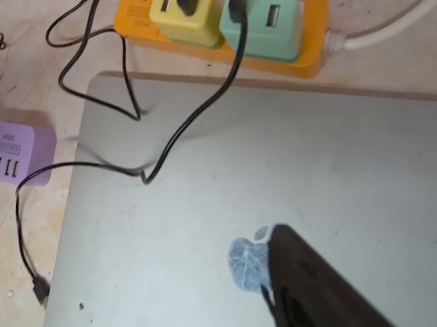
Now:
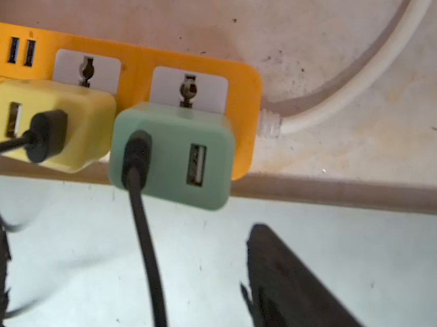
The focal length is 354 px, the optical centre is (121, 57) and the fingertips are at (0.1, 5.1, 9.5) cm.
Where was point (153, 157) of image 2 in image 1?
[246, 12]
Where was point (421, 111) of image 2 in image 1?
out of view
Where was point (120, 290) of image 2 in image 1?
[218, 154]
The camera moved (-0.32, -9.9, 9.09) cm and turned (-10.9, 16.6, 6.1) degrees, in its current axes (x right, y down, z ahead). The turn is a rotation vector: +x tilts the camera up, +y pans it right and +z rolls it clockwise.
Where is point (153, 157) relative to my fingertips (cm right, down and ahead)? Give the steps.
In image 1: (246, 12)
Lens distortion: small
With the camera's turn undone = (246, 12) rotated by (10.9, -16.6, -6.1) degrees = (133, -62)
Shift in y = -62 - 157 = -219 px
Pixels from centre = -62 - 57 = -119 px
Depth = (focal length * move down - pixels from centre * move ahead) / shift = (354 * (-9.9) - (-119) * 9.09) / (-219) = (-3504.6 - (-1081.71)) / (-219) = -2422.89 / (-219) = 11.1 cm
Right of the camera: about 1.0 cm
Down from the camera: about 2.9 cm
Offset = (right, down, depth) - fingertips = (1.0, 2.9, 11.1) - (0.1, 5.1, 9.5) = (0.9, -2.2, 1.6) cm
Between the fingers? no
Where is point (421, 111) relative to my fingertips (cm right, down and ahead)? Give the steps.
In image 1: out of view, so can't triangulate
Depth by eye: about 16.6 cm
Right of the camera = (x - centre x) * depth / focal length = (421 - 121) * 16.6 / 354 = 14.1 cm
Down from the camera = (y - centre y) * depth / focal length = (111 - 57) * 16.6 / 354 = 2.5 cm
Offset = (right, down, depth) - fingertips = (14.1, 2.5, 16.6) - (0.1, 5.1, 9.5) = (14.0, -2.6, 7.1) cm
Between the fingers? no
